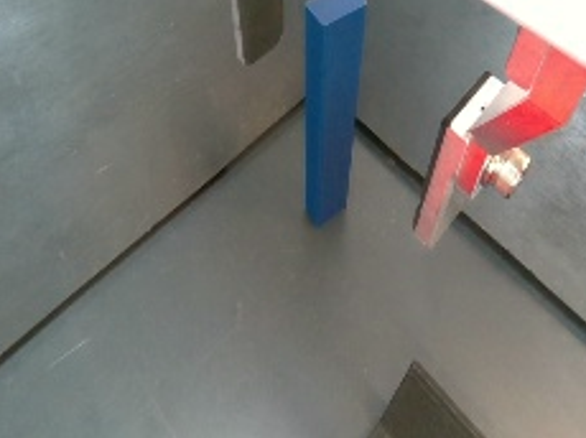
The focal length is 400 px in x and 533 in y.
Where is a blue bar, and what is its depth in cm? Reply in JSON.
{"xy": [335, 21], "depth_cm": 22.4}
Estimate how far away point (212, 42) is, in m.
0.350
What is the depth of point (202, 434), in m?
0.264
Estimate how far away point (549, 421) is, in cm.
26.9
